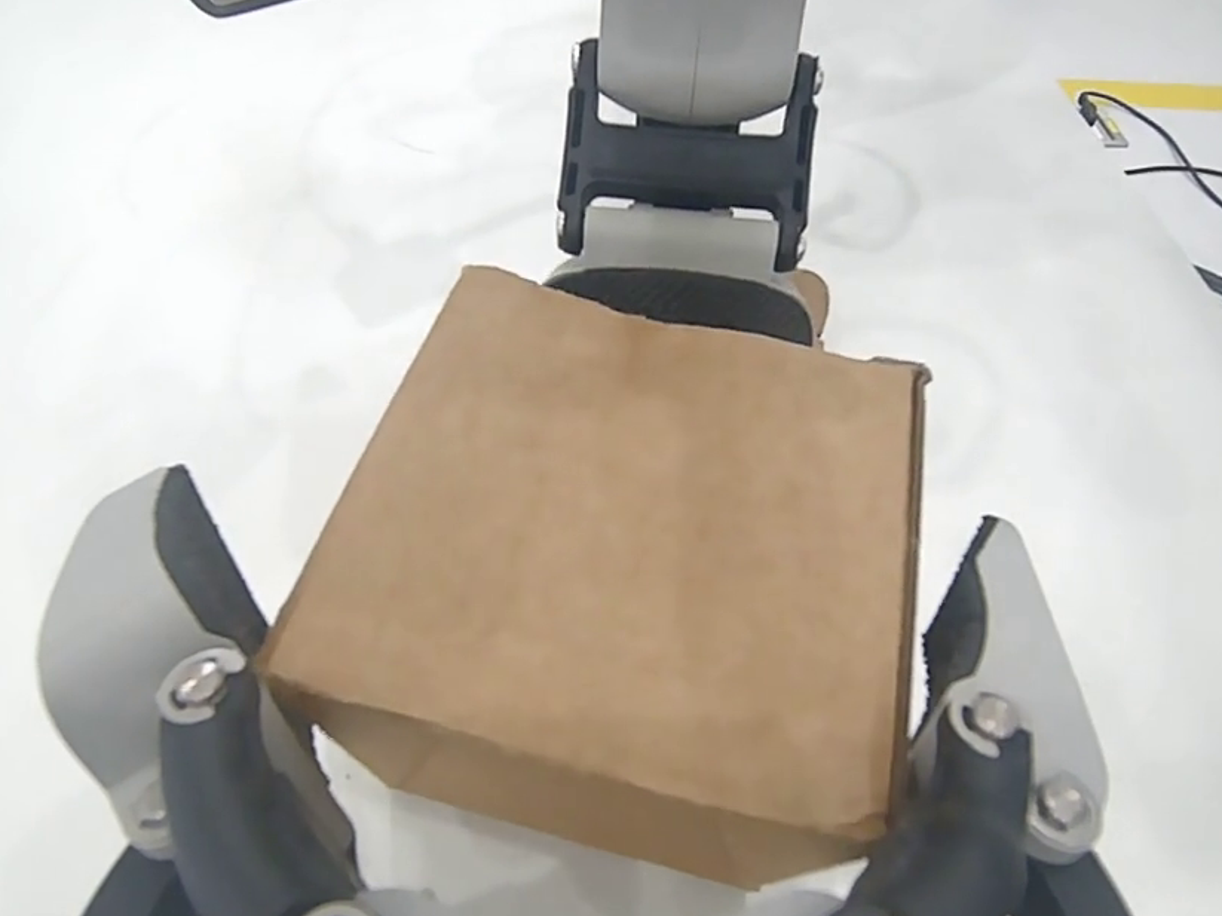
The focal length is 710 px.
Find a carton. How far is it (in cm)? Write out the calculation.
Position in the image: (634, 567)
Edges: (337, 503), (912, 646)
Size in the image = √((912 − 337)² + (646 − 503)²) = 593 px
True size ≈ 8.4 cm
Distance = focal length × true size / size in the image = 710 × 8.4 / 593 = 10.1 cm
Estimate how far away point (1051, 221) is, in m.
0.276
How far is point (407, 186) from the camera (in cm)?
27.2
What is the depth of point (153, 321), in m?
0.231
